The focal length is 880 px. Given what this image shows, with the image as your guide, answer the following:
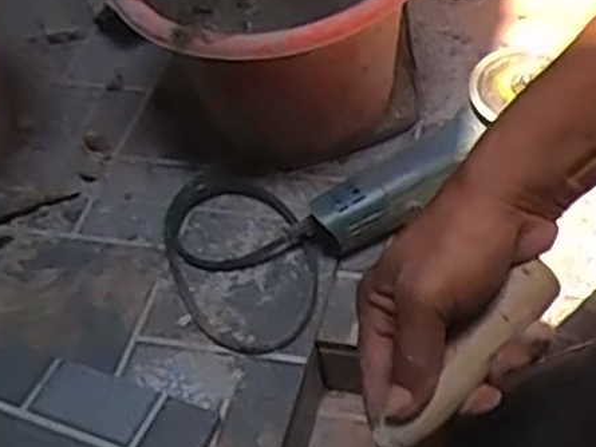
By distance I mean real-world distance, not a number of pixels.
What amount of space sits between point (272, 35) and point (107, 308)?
288 mm

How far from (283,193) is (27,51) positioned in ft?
1.261

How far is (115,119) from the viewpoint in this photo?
0.963m

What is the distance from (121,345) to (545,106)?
474 millimetres

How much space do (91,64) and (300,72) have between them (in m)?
0.363

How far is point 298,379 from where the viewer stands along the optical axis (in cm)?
72.7

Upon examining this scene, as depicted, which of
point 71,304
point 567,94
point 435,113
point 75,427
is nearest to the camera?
point 567,94

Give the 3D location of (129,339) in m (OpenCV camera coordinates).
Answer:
(-0.142, 0.100, 0.781)

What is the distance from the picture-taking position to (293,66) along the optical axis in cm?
74.5

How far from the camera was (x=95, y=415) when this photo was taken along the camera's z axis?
72.4 centimetres

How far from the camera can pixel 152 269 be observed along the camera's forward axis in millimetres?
830

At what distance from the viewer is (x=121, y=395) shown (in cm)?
72.7

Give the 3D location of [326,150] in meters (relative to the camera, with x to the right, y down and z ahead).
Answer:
(0.029, -0.072, 0.871)

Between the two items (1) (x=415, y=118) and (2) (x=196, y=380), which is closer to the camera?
(2) (x=196, y=380)

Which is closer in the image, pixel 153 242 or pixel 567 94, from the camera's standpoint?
pixel 567 94

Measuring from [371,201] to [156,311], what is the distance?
0.693 feet

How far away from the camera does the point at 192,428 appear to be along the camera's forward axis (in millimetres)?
702

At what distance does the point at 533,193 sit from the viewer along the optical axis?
1.418ft

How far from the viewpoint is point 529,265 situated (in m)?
0.447

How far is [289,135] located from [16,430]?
13.41 inches

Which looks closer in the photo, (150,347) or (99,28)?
(150,347)

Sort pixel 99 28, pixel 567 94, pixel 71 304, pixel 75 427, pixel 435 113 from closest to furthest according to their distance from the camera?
pixel 567 94
pixel 75 427
pixel 71 304
pixel 435 113
pixel 99 28

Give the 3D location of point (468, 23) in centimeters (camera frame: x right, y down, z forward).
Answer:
(19.7, -23.2, 100.4)
